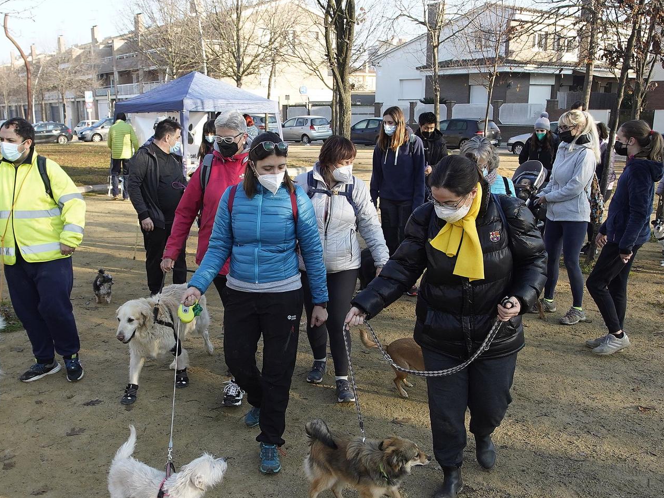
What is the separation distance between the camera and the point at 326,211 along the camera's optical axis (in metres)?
4.19

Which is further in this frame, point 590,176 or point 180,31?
point 180,31

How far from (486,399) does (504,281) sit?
678 millimetres

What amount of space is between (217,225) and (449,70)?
39290mm

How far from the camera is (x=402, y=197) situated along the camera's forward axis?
653 cm

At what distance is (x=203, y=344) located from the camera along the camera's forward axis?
568 cm

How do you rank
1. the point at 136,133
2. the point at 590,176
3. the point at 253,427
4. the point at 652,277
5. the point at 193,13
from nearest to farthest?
the point at 253,427
the point at 590,176
the point at 652,277
the point at 136,133
the point at 193,13

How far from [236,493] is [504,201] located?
225 cm

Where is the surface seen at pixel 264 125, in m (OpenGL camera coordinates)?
(-2.81, 5.08, -24.72)

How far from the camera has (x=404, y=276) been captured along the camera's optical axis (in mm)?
3417

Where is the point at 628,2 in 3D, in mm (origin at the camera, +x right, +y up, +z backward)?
(3550, 2966, -7796)

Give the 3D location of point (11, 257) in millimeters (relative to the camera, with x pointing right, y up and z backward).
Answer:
(-2446, -60, -4336)

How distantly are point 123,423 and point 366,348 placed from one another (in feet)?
7.90

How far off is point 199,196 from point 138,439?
72.5 inches

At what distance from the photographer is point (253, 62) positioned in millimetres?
28519

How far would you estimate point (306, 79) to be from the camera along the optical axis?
167ft

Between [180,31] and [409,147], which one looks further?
[180,31]

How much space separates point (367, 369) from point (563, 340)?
2.01 meters

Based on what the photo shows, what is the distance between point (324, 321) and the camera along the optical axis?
148 inches

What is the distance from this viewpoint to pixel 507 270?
3.24 metres

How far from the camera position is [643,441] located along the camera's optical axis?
4.12m

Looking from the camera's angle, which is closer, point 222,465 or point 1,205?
point 222,465

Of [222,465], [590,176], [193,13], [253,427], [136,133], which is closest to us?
[222,465]
